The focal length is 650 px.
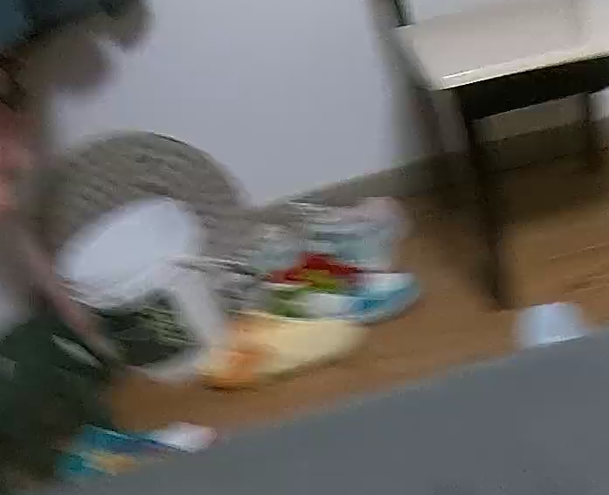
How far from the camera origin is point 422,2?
3.974 ft

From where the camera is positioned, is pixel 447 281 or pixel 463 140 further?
pixel 447 281

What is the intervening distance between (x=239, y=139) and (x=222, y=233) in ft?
0.691

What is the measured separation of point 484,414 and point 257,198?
4.105 ft

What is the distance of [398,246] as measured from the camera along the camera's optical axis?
1303 millimetres

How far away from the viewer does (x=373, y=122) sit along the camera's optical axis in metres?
1.399

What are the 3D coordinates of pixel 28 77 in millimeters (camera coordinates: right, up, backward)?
(-585, 393, -1290)

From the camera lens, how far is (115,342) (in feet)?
3.783

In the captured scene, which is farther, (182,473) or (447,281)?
(447,281)

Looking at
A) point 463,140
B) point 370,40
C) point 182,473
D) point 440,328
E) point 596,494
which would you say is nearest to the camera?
point 596,494

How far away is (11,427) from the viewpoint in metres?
0.934

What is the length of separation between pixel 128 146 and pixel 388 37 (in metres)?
0.586

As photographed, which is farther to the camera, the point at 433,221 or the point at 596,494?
the point at 433,221

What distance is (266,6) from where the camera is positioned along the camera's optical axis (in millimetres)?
1262

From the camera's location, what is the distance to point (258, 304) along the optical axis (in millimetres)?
1195

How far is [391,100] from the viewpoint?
1.370 m

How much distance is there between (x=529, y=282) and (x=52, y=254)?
0.960 m

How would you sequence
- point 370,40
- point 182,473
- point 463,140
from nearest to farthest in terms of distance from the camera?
point 182,473, point 463,140, point 370,40

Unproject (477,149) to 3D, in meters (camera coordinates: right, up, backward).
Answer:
(0.243, 0.148, -0.911)

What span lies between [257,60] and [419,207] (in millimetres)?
467

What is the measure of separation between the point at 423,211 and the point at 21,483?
0.956m

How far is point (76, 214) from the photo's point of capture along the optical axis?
1.354m

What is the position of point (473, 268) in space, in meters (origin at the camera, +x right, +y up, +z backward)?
(0.308, -0.032, -1.174)
